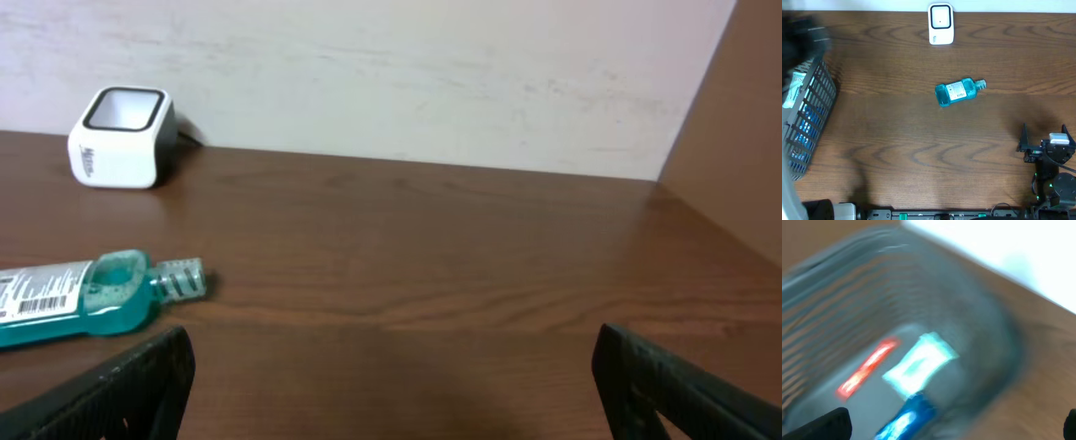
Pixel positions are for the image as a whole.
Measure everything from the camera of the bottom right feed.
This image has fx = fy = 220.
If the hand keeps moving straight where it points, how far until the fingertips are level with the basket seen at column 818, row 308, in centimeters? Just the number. 25.4
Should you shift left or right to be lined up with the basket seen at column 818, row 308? left
